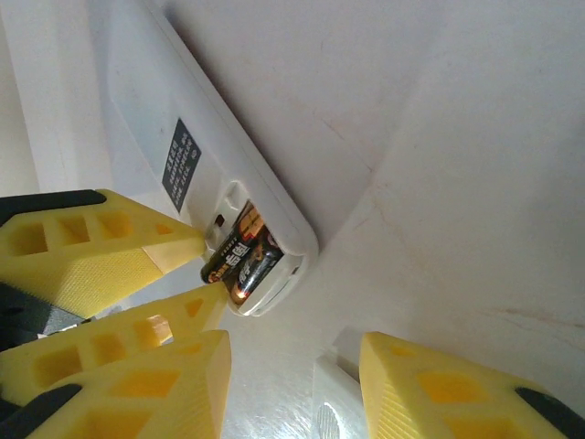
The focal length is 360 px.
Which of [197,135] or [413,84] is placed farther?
[197,135]

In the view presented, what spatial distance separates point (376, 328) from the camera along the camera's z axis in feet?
0.347

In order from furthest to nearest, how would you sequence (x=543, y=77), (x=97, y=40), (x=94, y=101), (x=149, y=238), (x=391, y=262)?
(x=94, y=101) → (x=97, y=40) → (x=149, y=238) → (x=391, y=262) → (x=543, y=77)

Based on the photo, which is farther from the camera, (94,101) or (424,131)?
(94,101)

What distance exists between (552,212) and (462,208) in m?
0.017

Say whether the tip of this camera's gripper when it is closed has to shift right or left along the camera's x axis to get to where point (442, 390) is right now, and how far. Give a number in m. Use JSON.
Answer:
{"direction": "right", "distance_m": 0.029}

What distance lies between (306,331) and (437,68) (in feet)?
0.309

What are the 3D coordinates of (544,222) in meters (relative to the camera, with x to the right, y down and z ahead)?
(0.049, 0.001, 0.069)

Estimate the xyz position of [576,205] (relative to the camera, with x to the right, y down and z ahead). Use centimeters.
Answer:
(5.2, -0.3, 6.4)

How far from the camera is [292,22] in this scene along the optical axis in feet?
0.344

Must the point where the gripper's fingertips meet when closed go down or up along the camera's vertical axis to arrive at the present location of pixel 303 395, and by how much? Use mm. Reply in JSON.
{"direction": "down", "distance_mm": 36}

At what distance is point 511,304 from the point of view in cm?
7.6

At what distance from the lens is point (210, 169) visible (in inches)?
4.76

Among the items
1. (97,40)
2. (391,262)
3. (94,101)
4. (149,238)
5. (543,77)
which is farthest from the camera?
(94,101)

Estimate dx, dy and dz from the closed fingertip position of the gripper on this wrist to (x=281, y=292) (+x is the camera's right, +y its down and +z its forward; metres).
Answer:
(-0.004, -0.009, 0.026)

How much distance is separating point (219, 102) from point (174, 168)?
3.3 cm

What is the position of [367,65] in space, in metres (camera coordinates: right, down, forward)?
(0.019, -0.039, 0.090)

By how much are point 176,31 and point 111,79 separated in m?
0.045

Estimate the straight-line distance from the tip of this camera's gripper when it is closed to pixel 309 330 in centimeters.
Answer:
3.6

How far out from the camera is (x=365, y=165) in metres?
0.097

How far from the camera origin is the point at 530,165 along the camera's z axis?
68 mm

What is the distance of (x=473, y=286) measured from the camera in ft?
0.267

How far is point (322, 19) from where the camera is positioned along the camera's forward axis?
9.7cm

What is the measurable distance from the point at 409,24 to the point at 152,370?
92 millimetres

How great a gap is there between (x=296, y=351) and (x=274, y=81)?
9.8 centimetres

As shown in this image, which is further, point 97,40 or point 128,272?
point 97,40

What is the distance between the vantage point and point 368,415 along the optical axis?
0.279 feet
